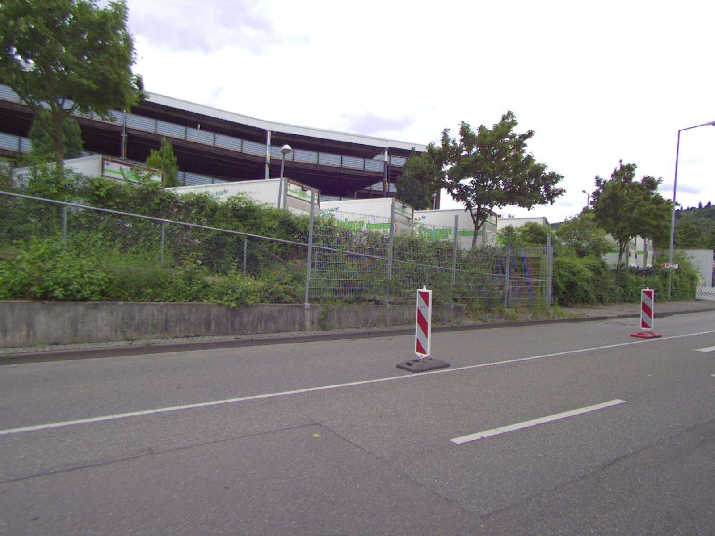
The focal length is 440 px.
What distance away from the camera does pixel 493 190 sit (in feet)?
55.4

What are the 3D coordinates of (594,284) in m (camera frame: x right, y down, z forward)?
(12.51, 0.85, 23.73)

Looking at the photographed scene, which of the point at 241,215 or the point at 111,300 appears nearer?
the point at 111,300

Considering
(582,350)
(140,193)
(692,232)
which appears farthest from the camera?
(692,232)

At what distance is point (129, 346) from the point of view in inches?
301

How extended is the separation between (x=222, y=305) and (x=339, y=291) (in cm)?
305

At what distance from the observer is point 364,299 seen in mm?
11342

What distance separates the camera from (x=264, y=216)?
42.0ft

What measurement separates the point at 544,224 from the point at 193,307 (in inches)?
764

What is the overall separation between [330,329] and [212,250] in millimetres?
4685

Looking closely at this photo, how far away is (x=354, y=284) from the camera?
1161cm

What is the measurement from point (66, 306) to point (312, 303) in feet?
16.5

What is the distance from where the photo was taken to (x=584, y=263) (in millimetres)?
21290

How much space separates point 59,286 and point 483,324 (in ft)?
35.4

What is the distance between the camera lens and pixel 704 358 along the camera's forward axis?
8748 millimetres

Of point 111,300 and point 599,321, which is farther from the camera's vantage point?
point 599,321

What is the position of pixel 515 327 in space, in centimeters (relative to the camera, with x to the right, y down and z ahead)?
(452, 165, 1278)

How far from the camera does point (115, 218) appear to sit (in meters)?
11.5

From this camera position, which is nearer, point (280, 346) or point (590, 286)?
point (280, 346)

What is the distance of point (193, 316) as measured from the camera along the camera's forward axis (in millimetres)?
8885

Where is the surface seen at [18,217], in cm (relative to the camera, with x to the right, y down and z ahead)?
(-819, -118, 1035)

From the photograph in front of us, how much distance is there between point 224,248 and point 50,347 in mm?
5851

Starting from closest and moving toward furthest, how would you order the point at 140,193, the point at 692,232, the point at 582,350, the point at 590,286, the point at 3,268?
1. the point at 3,268
2. the point at 582,350
3. the point at 140,193
4. the point at 590,286
5. the point at 692,232
